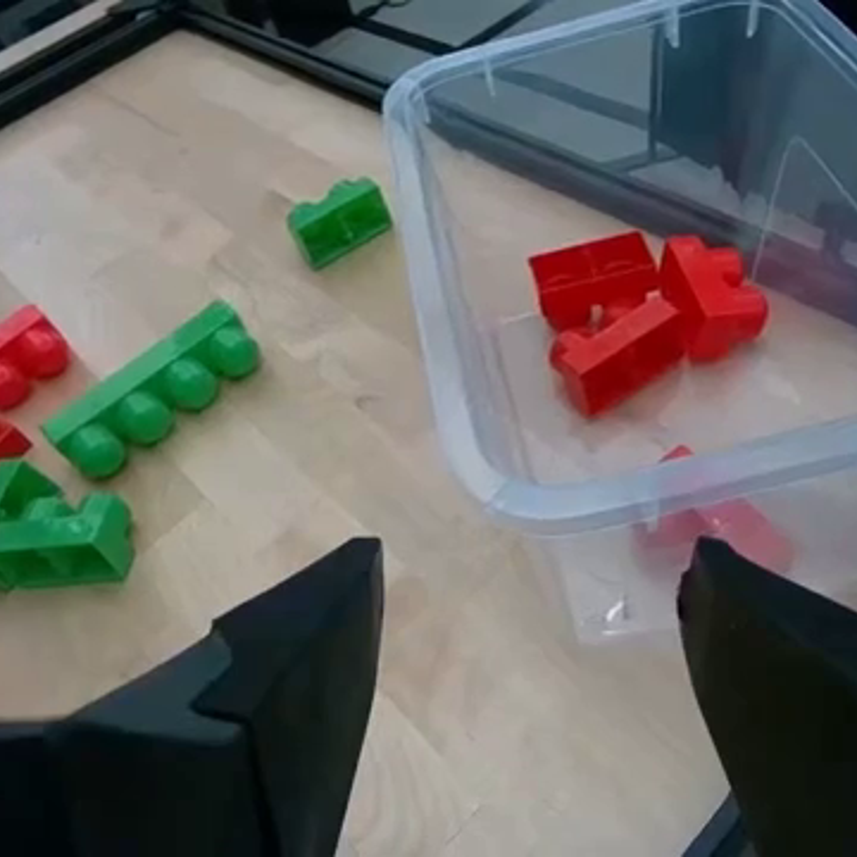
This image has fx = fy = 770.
Prompt: Which way, left or right, would the red two-stud block seen at [724, 308] travel in the picture if someone kicked it straight away from the green block seen at [120, 415]? Return JSON.
Response: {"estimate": "right"}

Prompt: If the green block seen at [120, 415] and the red two-stud block seen at [724, 308] were packed in a box in reverse order from how the photo shows them, which side would the red two-stud block seen at [724, 308] be on, right or left? Return JSON.
Response: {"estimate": "left"}

